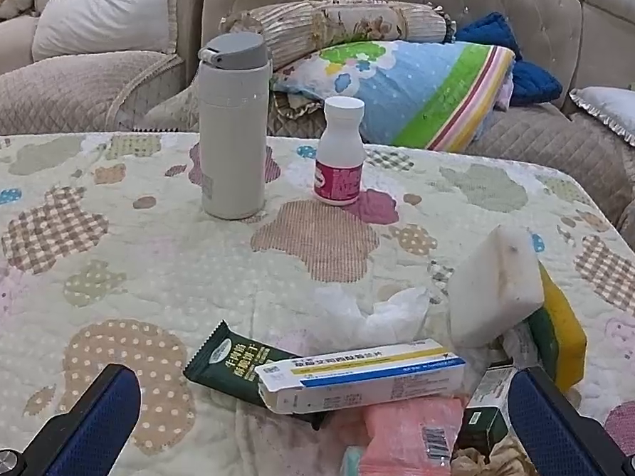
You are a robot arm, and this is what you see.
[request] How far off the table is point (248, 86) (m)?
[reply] Roughly 0.133 meters
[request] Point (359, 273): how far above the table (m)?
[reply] Roughly 0.000 meters
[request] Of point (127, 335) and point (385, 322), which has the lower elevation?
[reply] Point (127, 335)
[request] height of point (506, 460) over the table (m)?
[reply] Roughly 0.038 meters
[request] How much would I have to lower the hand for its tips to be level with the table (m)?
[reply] Roughly 0.135 meters
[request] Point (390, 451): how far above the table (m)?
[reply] Roughly 0.045 meters
